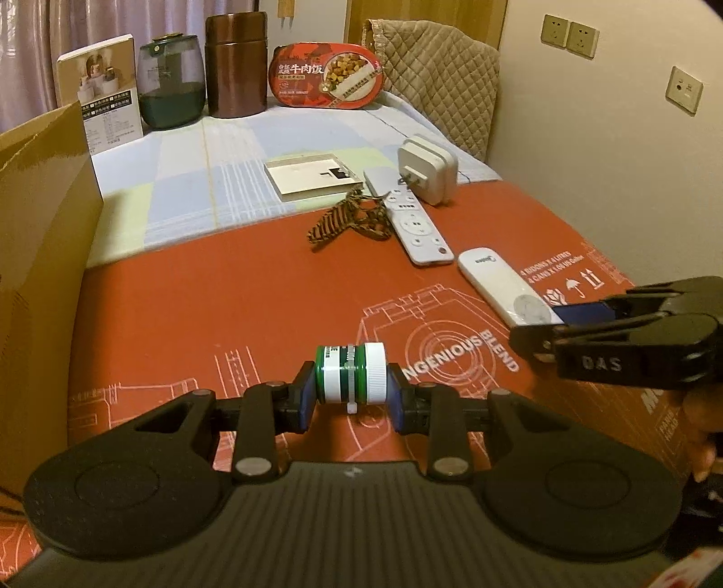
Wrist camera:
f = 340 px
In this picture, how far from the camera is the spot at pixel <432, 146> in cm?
Looks like 30 cm.
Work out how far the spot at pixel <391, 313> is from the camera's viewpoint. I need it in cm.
Maybe 23 cm.
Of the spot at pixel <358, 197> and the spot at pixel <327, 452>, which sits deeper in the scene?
I'd go with the spot at pixel <358, 197>.
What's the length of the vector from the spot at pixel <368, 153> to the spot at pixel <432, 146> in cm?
Around 13 cm.
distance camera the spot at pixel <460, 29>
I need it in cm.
Approximately 65 cm.
